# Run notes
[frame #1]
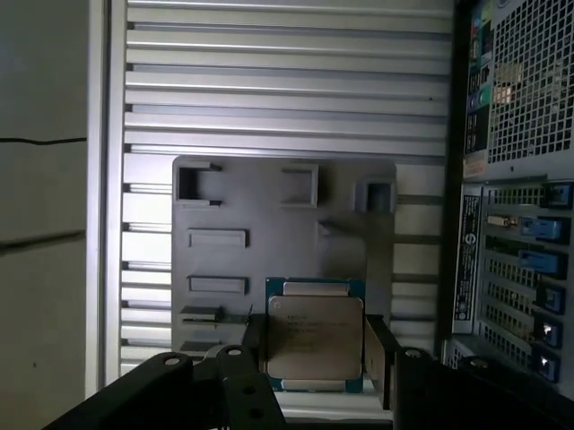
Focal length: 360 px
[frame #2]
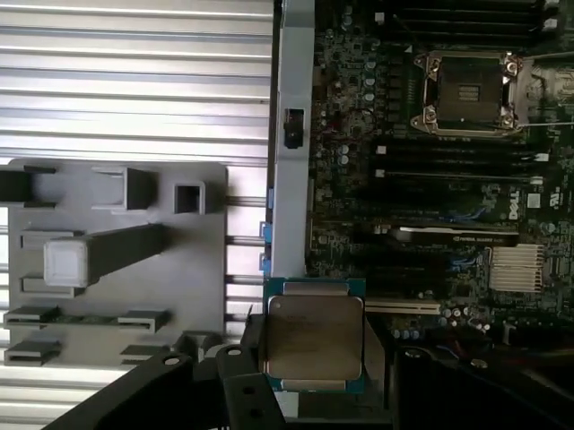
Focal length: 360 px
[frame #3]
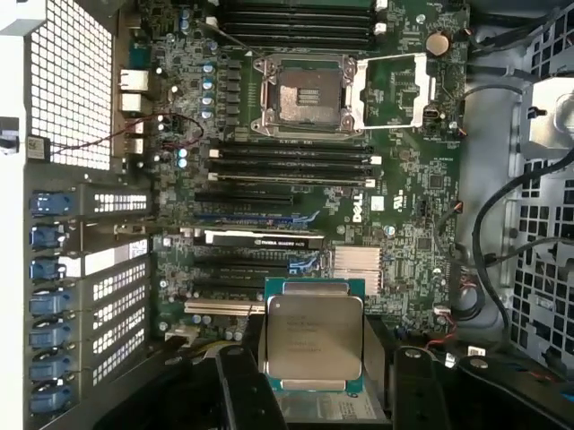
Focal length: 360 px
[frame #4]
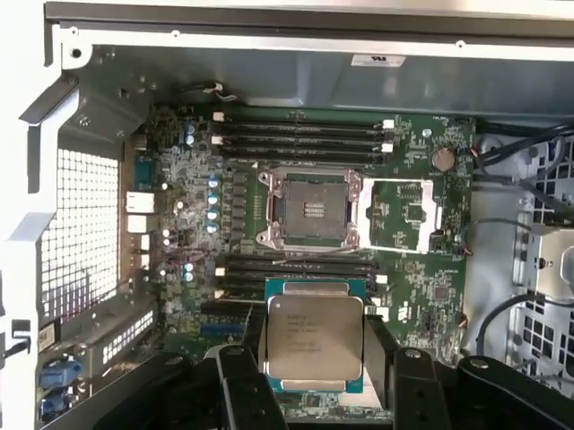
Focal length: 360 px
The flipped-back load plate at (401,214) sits 325 mm from the camera.
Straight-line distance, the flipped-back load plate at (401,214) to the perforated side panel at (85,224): 258 mm.
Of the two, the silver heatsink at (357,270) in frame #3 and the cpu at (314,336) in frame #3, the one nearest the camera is the cpu.
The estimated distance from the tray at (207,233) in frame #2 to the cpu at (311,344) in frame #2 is 217 mm.
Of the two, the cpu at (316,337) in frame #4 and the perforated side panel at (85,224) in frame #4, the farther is the perforated side panel.
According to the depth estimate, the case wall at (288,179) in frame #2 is 178 mm from the camera.
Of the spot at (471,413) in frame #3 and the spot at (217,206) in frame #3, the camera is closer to the spot at (471,413) in frame #3.
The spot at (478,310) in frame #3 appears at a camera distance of 330 mm.
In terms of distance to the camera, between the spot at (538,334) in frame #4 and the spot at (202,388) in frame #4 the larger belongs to the spot at (538,334) in frame #4.
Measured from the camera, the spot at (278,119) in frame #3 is 322 mm away.
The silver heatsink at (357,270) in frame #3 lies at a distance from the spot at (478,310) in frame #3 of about 122 mm.
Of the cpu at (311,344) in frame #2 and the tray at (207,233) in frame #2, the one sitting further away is the tray.
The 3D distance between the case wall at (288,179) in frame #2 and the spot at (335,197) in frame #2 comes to 157 mm.
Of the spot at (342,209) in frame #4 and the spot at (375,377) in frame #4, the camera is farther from the spot at (342,209) in frame #4.
